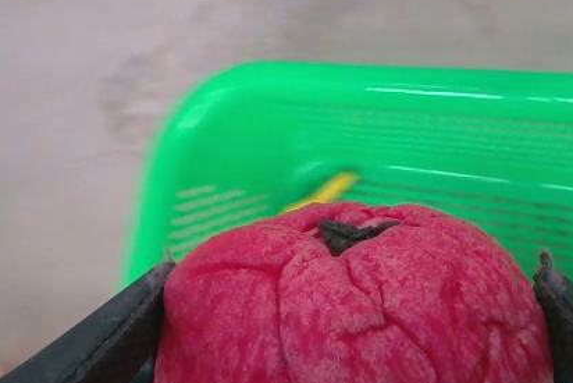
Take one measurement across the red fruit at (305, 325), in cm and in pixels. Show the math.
Real size ≈ 5.3 cm
Edge pixels: (164, 325), (544, 325)
Size in pixels = 544 − 164 = 380 px
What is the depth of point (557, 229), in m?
0.30
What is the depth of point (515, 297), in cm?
7.6
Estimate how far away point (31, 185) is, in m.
0.46
